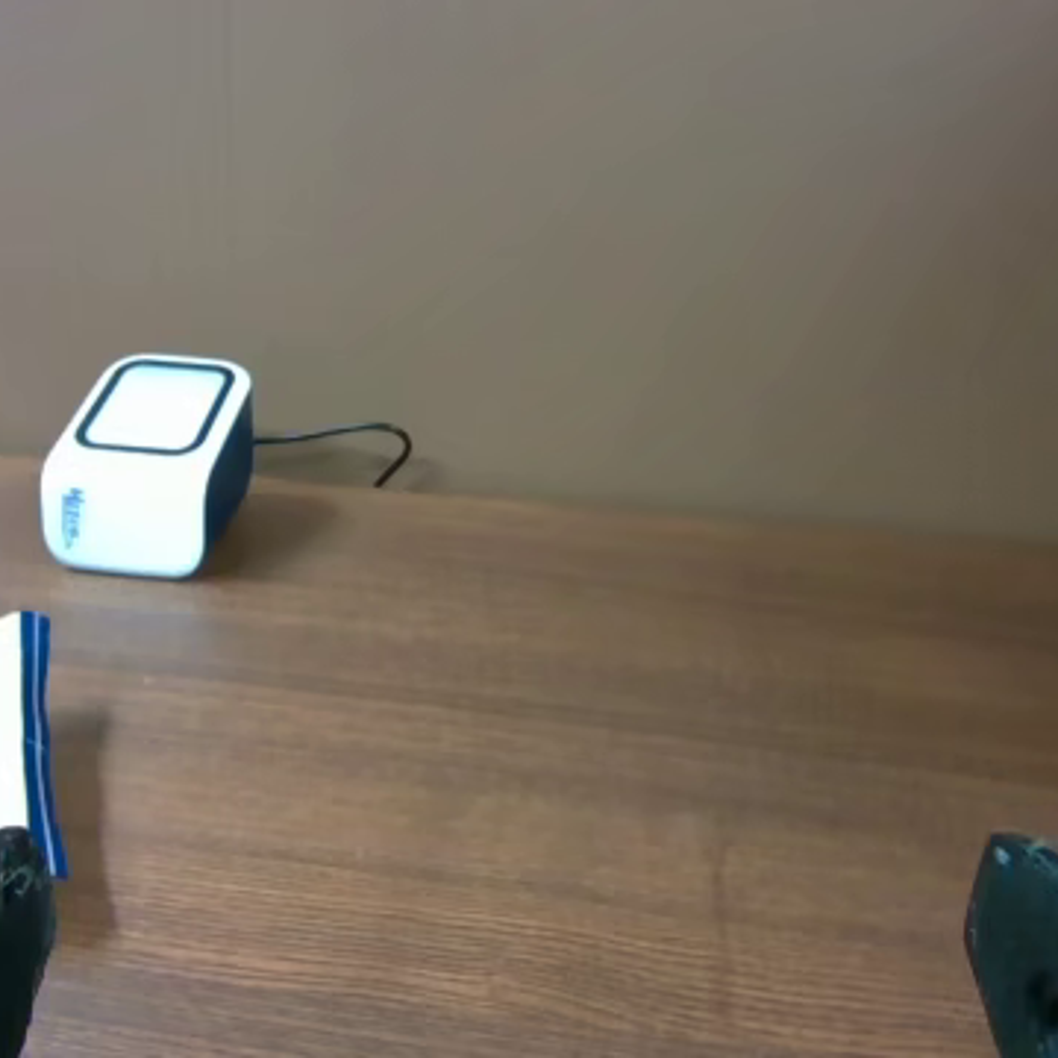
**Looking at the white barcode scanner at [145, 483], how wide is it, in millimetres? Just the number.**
103

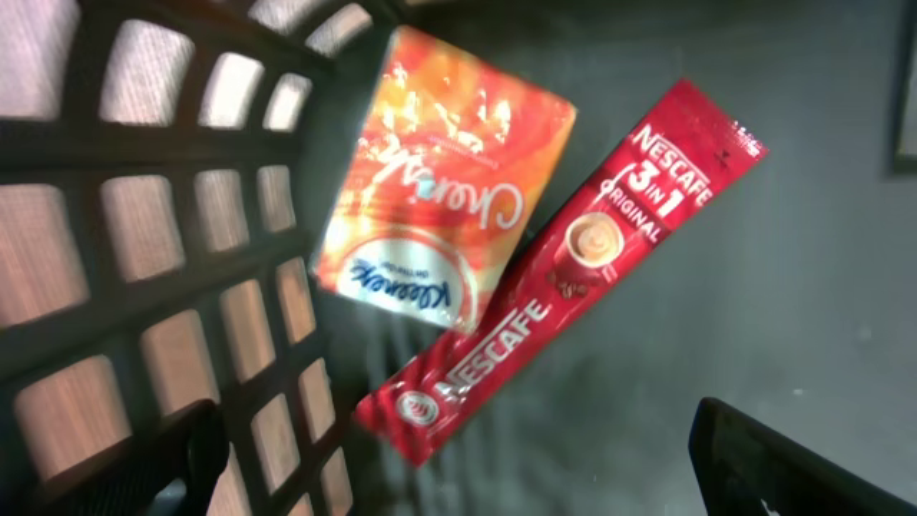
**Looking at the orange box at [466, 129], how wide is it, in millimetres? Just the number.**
50

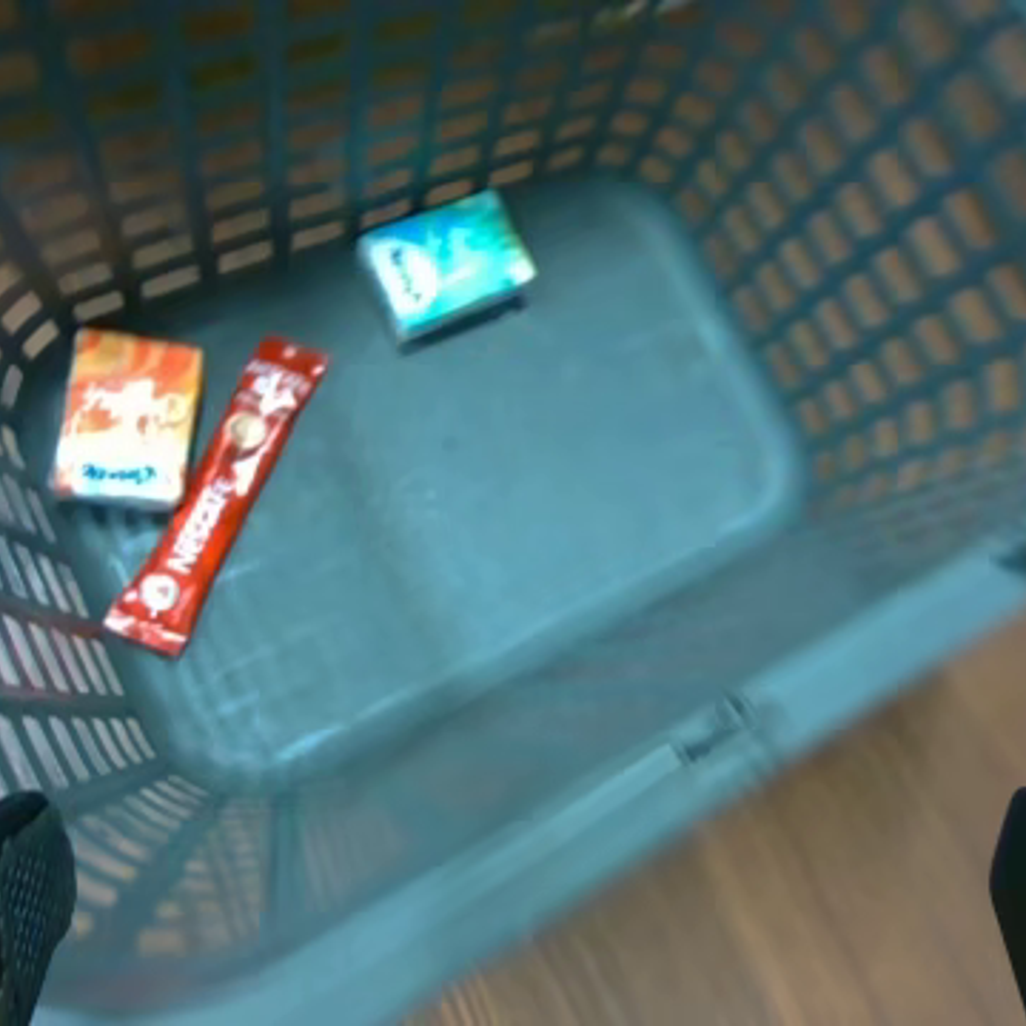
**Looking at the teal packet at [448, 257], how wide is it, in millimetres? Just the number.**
76

